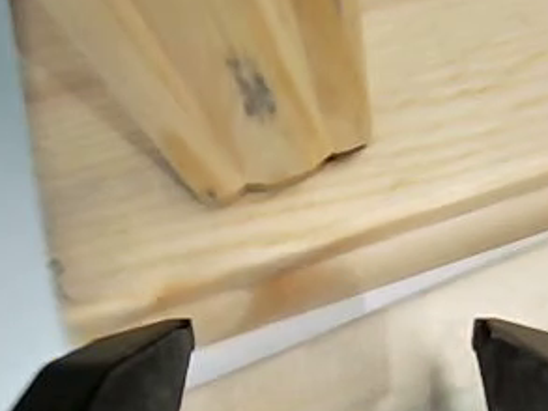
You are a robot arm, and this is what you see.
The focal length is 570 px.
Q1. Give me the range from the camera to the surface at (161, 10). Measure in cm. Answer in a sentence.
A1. From where the picture was taken, the surface at (161, 10) is about 10.0 cm away.

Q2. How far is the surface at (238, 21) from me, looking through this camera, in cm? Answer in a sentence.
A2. The surface at (238, 21) appears at a camera distance of 10.3 cm.

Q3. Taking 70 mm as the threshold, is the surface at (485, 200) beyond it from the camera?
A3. yes

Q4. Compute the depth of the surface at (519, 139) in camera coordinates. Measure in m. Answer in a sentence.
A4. Along the camera's viewing axis, the surface at (519, 139) is 0.133 m out.

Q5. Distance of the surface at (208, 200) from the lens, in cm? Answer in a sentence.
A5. Seen from the camera, the surface at (208, 200) lies at a depth of 13.4 cm.

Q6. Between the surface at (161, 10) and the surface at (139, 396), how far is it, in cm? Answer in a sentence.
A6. Between the surface at (139, 396) and the surface at (161, 10), the distance is 6.0 cm.

